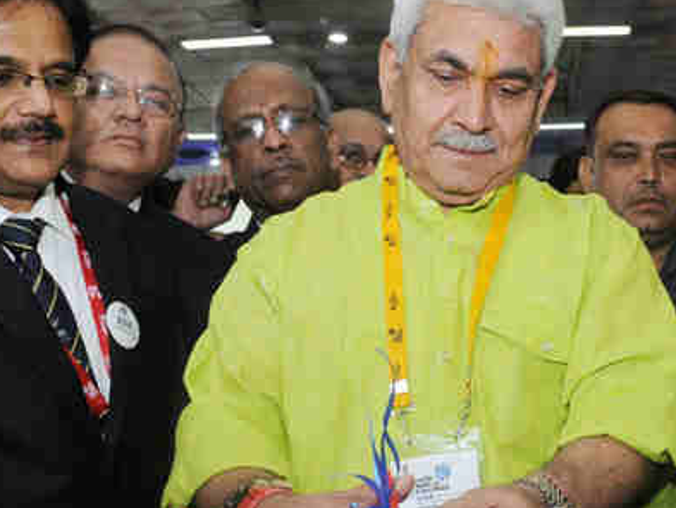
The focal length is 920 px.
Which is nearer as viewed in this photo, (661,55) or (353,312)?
(353,312)

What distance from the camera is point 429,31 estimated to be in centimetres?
145

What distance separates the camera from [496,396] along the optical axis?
1.33 metres

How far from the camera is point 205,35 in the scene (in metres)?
13.2

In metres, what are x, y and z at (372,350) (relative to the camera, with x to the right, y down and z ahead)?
(0.05, 0.14, 1.38)

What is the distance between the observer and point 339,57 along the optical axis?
14.2 metres

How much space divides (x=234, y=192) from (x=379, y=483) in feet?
8.06

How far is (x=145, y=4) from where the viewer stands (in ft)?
39.8

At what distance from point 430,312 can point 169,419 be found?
0.78m

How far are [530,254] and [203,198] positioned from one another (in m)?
2.36

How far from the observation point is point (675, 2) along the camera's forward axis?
11361mm

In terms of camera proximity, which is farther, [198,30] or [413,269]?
[198,30]

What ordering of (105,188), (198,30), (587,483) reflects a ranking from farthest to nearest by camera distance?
(198,30) > (105,188) > (587,483)

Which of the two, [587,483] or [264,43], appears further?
[264,43]

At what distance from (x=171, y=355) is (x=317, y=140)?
1.39 m

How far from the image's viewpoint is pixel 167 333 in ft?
6.69

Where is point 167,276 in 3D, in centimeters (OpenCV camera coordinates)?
(-38, 5, 216)

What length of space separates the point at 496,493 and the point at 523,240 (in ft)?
1.48

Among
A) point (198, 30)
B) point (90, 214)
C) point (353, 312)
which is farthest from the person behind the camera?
point (198, 30)

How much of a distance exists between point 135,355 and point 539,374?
2.91 feet

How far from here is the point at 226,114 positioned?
10.9 feet

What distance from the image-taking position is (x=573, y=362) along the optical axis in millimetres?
1331

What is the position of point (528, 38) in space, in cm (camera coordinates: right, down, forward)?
(30, -34, 142)
